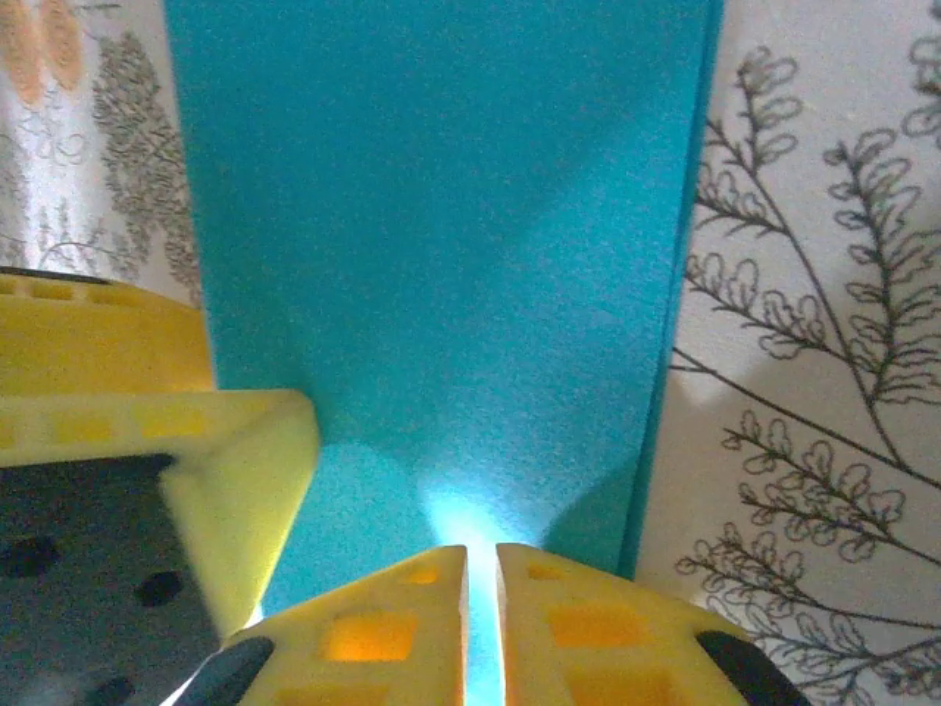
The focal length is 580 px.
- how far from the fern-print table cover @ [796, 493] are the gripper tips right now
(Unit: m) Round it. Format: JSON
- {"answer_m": 0.05}
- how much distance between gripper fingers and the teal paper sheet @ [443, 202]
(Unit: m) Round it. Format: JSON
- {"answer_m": 0.06}
